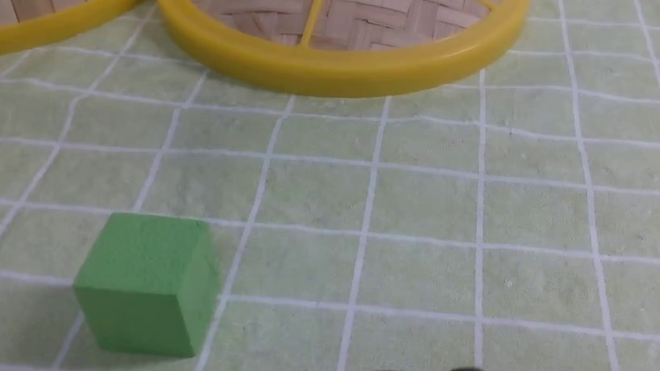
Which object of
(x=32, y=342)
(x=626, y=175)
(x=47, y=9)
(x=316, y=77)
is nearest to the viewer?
(x=32, y=342)

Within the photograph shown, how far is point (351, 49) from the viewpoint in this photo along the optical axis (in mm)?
380

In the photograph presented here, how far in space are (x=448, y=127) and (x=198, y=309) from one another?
15.9cm

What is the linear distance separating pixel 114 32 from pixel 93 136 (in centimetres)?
9.6

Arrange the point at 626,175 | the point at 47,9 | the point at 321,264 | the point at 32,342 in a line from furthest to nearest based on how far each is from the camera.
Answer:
the point at 47,9 → the point at 626,175 → the point at 321,264 → the point at 32,342

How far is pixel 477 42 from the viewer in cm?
38.7

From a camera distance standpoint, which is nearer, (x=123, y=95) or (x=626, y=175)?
(x=626, y=175)

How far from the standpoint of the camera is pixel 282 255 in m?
0.294

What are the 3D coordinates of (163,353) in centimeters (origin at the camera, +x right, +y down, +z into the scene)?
(-5.8, 5.9, 25.8)

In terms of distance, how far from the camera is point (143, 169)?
337 millimetres

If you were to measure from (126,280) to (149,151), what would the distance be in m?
0.116

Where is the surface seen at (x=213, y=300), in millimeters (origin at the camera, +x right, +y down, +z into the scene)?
(-43, 43, 275)

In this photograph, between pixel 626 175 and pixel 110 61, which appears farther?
pixel 110 61

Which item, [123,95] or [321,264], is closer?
[321,264]

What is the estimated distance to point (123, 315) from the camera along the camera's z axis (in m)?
0.246

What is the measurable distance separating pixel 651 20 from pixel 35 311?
373 mm

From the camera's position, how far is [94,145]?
351mm

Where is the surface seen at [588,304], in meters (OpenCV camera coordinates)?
(0.099, 0.046, 0.271)

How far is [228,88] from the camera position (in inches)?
15.16

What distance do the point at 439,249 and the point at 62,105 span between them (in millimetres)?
199

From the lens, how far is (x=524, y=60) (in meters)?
0.404

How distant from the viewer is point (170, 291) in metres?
0.236

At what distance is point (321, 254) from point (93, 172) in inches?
4.47
